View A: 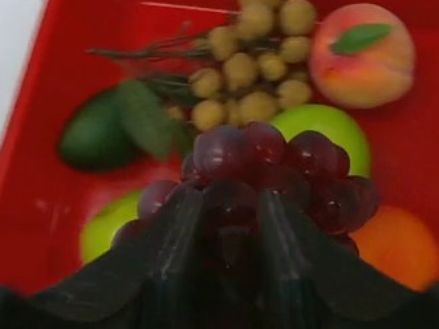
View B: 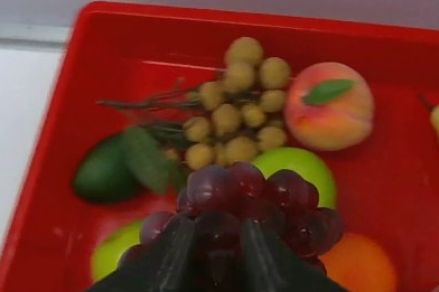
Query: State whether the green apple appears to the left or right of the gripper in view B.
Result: Left
